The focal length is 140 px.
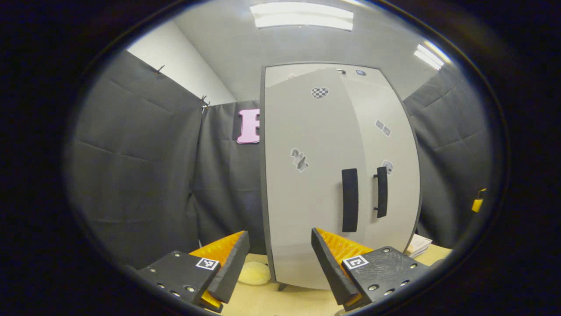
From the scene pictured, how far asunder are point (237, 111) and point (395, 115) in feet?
3.79

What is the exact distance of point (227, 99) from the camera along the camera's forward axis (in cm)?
250.0

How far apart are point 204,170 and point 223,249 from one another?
97.6 centimetres

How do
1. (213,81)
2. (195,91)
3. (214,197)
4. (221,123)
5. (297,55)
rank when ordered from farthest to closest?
1. (213,81)
2. (297,55)
3. (195,91)
4. (221,123)
5. (214,197)

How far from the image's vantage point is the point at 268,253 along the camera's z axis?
341 millimetres

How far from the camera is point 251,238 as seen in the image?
0.82 meters

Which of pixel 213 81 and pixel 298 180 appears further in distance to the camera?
pixel 213 81

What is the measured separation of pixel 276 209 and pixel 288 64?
622 millimetres

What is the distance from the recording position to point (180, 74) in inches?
43.44

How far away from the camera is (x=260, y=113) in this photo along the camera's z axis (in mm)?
442

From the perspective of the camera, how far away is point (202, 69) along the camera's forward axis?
156.0 cm

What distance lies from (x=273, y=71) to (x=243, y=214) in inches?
36.98

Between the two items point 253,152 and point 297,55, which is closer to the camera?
point 253,152

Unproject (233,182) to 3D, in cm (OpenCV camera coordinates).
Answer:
(-31.7, 17.2, 91.2)

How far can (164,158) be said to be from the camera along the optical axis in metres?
0.66

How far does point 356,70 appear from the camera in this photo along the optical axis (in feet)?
1.33

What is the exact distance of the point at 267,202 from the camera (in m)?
0.38

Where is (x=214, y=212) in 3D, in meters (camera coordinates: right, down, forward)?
(-0.463, 0.417, 0.844)

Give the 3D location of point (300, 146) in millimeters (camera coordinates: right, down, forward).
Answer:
(52, -41, 363)

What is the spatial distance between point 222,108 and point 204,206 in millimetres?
959

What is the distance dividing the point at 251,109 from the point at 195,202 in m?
0.96

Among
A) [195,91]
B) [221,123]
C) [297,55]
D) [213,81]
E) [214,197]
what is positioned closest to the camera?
[214,197]

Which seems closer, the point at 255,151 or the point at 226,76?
the point at 255,151
